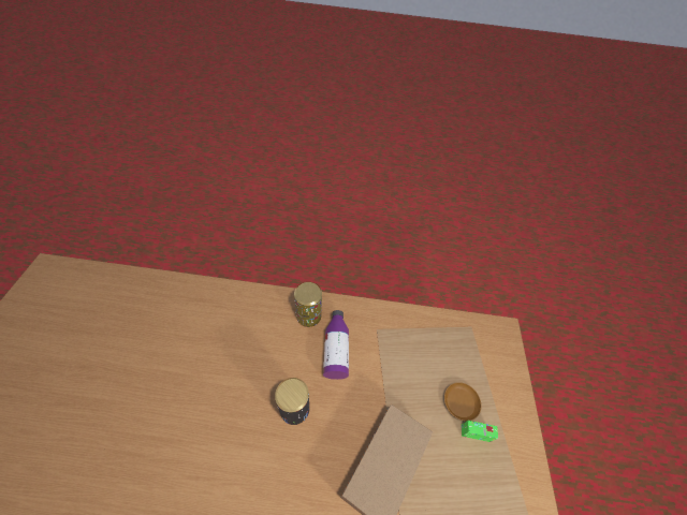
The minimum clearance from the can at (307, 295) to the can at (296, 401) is 0.17 metres.
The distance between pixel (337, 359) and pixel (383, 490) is 0.26 metres.
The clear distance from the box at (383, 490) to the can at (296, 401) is 0.14 metres.
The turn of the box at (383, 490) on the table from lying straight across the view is 57 deg.
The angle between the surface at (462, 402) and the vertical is 90 deg.
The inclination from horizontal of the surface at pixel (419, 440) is 0 deg.
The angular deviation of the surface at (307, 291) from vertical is 90 deg.
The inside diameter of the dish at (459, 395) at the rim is 0.08 metres.
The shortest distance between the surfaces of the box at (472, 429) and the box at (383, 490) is 0.08 metres.
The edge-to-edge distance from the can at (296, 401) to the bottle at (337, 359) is 0.06 metres.
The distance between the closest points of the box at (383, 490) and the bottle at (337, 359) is 0.11 metres.
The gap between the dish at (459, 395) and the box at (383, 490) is 0.08 metres.
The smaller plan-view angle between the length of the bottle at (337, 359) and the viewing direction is 4 deg.
